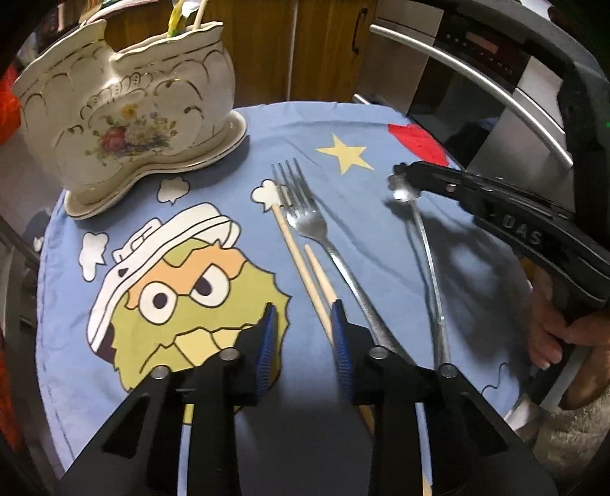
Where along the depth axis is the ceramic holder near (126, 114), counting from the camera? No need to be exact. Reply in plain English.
10 cm, roughly.
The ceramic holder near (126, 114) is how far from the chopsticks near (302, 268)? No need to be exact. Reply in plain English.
Straight line: 16 cm.
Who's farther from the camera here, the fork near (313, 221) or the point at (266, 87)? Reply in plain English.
The point at (266, 87) lies farther out.
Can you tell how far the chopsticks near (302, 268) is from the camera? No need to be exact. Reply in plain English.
14 cm from the camera.
